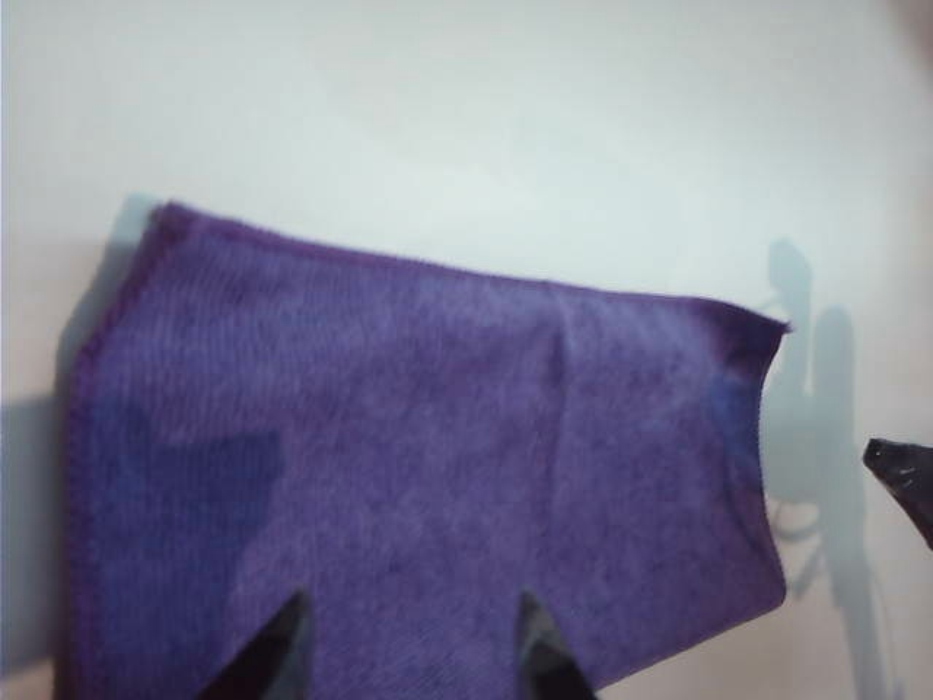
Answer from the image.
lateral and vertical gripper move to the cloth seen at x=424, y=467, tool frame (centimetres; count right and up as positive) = (-0.8, -4.7)
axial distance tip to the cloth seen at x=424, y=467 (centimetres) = 9.2
